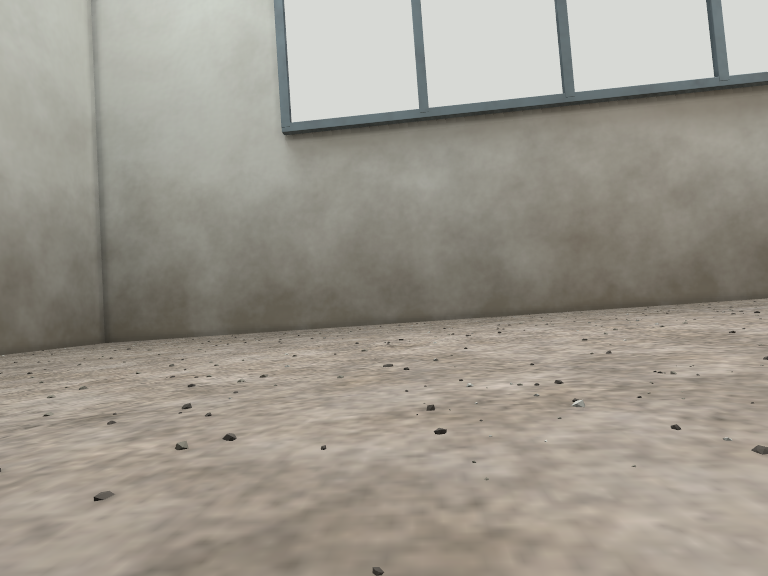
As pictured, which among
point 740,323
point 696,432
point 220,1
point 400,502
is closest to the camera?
point 400,502

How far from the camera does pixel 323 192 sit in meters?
1.953

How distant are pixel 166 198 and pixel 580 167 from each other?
1807 millimetres

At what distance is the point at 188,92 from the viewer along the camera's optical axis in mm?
2026

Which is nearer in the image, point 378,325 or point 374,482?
point 374,482

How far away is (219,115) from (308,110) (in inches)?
16.16

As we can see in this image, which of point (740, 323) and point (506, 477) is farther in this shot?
point (740, 323)

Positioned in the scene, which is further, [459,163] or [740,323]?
[459,163]

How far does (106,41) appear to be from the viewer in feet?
6.793

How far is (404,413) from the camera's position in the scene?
278mm

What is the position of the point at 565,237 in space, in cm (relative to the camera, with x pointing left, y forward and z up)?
(-75.3, 185.6, 21.0)

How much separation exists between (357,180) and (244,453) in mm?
1809

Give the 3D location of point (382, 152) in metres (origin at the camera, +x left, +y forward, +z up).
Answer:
(0.007, 1.937, 0.587)

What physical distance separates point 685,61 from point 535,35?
614mm

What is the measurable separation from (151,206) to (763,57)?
8.698ft

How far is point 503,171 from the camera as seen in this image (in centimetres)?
188.9

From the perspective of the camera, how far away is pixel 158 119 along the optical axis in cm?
203.3

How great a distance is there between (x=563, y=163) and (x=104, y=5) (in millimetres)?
2207

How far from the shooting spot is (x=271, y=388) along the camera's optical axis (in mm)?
411

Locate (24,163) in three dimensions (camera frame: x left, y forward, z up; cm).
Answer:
(133.7, 166.3, 46.3)

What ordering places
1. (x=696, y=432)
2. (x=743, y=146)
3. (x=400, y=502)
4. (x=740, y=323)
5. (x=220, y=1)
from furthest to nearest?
(x=220, y=1) > (x=743, y=146) > (x=740, y=323) > (x=696, y=432) > (x=400, y=502)

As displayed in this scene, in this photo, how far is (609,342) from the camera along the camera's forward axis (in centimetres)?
59.6

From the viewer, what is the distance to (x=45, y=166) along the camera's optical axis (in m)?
1.758
